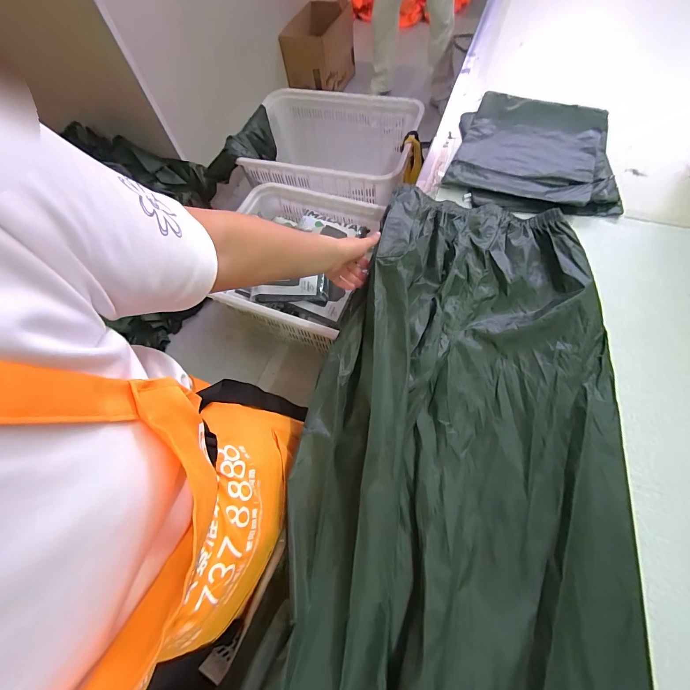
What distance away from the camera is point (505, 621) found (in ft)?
1.18

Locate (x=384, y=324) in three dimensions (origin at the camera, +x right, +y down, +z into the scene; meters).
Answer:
(0.058, -0.031, 0.489)

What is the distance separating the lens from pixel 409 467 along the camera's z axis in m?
0.45

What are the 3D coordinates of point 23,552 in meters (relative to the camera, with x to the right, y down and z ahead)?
(-0.131, 0.085, 0.135)

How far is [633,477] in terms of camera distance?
1.398ft

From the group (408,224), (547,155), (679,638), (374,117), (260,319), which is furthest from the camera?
(374,117)

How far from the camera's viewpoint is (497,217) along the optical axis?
60.3cm

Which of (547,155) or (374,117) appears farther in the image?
(374,117)

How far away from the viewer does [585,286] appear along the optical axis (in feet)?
1.63

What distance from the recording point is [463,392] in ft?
1.60

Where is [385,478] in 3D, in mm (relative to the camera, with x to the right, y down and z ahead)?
(49, 163, 406)

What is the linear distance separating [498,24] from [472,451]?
49.90 inches

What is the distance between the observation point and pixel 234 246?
1.114 ft

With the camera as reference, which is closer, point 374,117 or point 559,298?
point 559,298

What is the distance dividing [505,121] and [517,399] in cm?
65.8

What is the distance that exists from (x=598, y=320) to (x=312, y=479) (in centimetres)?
47.2

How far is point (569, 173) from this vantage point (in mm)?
654

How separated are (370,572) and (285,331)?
1.00m

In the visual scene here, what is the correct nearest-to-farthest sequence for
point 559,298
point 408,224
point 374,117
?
1. point 559,298
2. point 408,224
3. point 374,117

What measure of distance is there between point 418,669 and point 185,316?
62.28 inches

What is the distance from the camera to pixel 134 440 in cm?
17.8

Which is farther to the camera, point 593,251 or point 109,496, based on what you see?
point 593,251

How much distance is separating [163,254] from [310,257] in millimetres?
236
